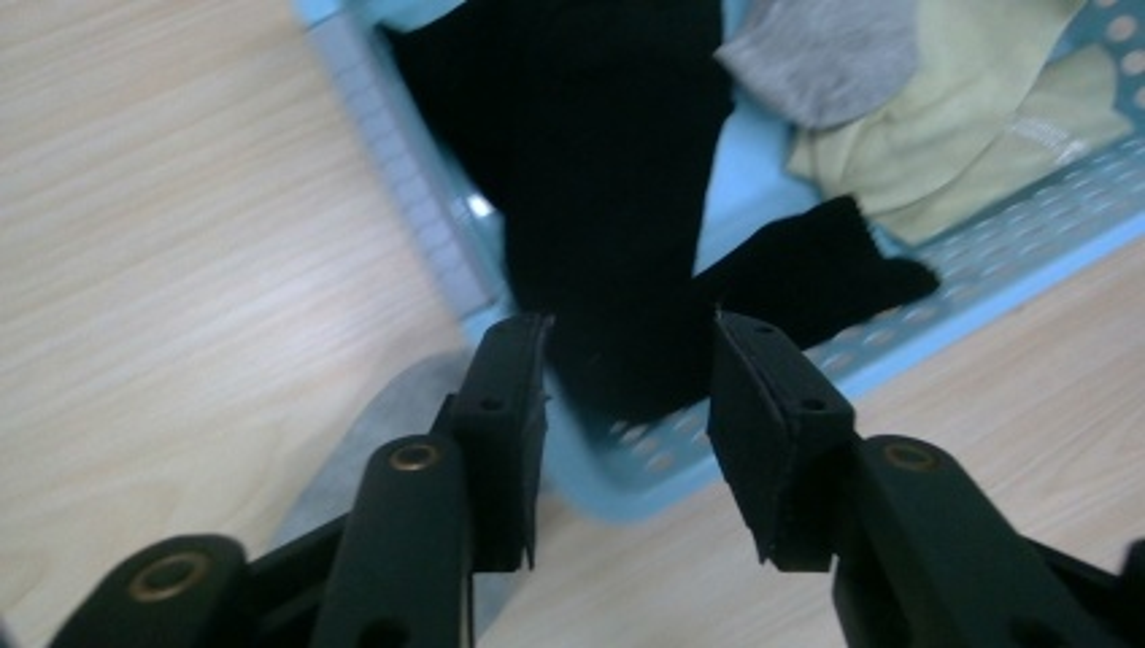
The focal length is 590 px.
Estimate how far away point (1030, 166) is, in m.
0.226
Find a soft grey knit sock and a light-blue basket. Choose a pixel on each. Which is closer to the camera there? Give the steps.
Soft grey knit sock: pixel (822, 55), depth ≈ 21.7 cm
Light-blue basket: pixel (622, 471), depth ≈ 16.7 cm
Depths: 16.7 < 21.7
Answer: light-blue basket
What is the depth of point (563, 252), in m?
0.216
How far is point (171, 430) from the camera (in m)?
0.213
